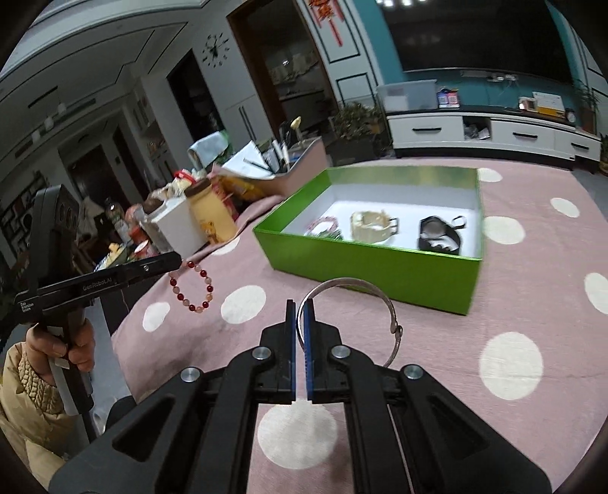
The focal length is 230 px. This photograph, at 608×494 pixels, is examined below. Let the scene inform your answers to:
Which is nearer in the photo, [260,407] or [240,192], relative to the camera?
[260,407]

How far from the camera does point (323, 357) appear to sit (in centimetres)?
8.1

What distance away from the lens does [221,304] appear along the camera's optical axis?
0.323 m

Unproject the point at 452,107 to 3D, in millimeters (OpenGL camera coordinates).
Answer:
(1126, 1036, -1240)

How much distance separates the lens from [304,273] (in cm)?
30.8

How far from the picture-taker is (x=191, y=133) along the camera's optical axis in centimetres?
334.3

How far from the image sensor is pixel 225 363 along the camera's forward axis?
0.772 feet

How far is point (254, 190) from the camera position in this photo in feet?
1.820

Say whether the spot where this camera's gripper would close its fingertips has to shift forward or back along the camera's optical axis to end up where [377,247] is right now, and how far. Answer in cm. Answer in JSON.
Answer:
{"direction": "forward", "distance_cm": 7.1}

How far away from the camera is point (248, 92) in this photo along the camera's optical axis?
2.317 meters

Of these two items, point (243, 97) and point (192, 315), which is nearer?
point (192, 315)

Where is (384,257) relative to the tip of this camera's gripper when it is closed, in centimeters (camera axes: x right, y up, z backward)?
(7.4, 2.7, -7.3)

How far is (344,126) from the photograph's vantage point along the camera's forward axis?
182.6cm

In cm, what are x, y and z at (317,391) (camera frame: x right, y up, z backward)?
(0.6, -4.7, -6.6)

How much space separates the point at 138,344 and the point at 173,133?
3.860 metres

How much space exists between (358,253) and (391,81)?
6.854ft

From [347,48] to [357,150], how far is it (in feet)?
3.351

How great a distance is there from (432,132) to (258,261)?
172.1 centimetres

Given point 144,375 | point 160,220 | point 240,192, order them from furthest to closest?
1. point 240,192
2. point 160,220
3. point 144,375

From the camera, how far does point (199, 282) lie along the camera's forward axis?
1.287 ft

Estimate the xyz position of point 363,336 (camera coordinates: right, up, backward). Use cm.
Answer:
(6.2, -8.9, -21.5)

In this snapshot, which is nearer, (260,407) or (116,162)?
(260,407)

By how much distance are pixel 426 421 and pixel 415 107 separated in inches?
75.75

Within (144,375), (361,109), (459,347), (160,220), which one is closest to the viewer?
(459,347)

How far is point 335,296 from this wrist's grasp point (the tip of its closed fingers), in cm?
14.7

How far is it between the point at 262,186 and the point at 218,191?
0.108 m

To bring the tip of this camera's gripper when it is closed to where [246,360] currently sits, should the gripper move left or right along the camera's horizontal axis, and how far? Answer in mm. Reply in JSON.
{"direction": "left", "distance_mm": 21}
